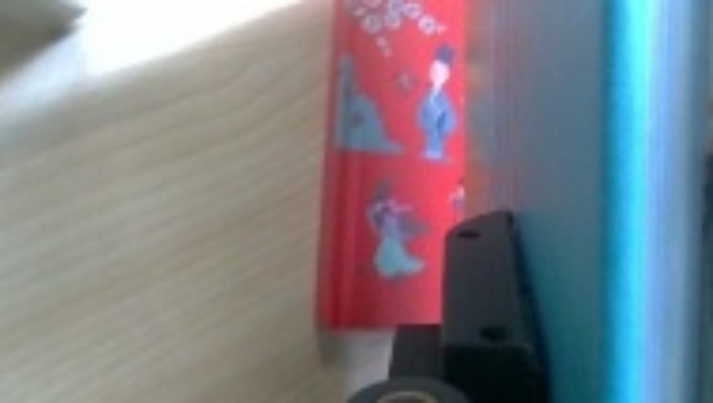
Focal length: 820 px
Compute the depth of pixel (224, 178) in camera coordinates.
31.1 cm.
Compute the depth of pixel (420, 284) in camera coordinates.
33.3 cm.
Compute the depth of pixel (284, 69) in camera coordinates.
32.7 cm.
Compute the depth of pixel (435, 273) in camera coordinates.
33.7 cm.
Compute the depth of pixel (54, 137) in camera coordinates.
28.6 cm.
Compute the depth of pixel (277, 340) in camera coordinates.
31.4 cm.
